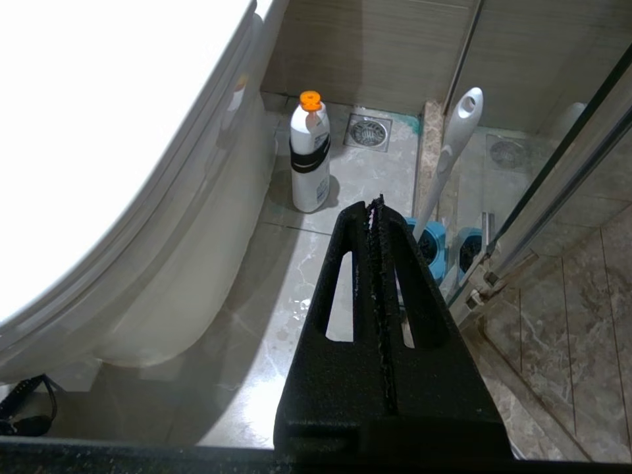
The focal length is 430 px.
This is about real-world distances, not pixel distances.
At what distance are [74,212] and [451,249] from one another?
44.9 centimetres

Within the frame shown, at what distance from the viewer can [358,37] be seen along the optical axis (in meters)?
0.846

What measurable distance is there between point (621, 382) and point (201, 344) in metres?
0.699

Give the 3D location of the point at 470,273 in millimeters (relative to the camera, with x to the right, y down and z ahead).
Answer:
(174, 41, 477)

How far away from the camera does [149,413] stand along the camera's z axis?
673 millimetres

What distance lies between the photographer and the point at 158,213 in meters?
0.385

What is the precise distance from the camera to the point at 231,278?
2.525 feet

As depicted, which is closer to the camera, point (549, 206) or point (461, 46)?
point (549, 206)

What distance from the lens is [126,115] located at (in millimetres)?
383

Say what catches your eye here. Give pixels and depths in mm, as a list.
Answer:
- cleaner (309, 155): 702 mm

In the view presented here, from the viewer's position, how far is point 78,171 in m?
0.358

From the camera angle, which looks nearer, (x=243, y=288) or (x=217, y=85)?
(x=217, y=85)

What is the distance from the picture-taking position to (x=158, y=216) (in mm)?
386

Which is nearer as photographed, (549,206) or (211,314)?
(549,206)

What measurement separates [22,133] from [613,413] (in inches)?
33.98

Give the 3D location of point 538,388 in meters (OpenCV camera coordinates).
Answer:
(0.356, 0.243, 0.667)

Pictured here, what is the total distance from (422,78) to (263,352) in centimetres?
64.2

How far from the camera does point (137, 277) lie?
402 millimetres
